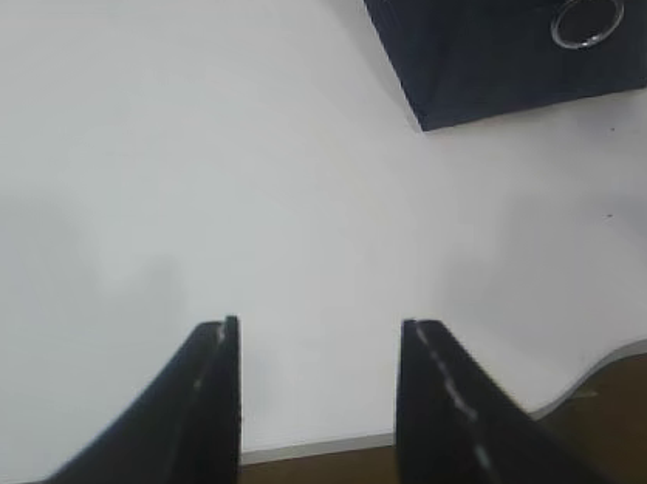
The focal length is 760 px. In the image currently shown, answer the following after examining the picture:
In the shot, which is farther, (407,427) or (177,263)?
(177,263)

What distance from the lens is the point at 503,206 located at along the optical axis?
0.376 metres

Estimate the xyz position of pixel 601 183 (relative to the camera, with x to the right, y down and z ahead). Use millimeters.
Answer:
(137, -29, 380)

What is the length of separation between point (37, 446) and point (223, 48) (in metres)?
0.239

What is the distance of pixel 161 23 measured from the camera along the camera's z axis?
449 millimetres

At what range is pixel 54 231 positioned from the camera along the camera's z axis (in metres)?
0.377

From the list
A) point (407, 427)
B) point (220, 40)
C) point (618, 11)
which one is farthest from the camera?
point (220, 40)

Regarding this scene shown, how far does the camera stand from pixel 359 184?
39.0 cm

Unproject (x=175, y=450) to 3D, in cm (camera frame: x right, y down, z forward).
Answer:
(-1.5, 2.2, 8.2)

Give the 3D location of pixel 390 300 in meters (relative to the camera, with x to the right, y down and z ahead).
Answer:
(0.031, 0.027, 0.356)

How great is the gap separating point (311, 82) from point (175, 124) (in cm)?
8.1

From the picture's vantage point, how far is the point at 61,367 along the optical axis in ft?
1.119

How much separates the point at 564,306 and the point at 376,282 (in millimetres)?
84

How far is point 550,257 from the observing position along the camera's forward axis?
0.361m

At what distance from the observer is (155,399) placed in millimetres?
92

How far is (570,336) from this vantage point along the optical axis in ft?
1.119

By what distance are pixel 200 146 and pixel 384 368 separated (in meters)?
0.158

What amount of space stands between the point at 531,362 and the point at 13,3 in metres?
0.368

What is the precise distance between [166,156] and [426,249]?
0.479ft

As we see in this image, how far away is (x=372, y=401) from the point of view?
1.095 ft

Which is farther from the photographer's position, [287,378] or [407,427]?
[287,378]

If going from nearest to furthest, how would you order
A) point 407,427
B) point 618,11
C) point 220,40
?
1. point 407,427
2. point 618,11
3. point 220,40

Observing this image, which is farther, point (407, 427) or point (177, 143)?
point (177, 143)
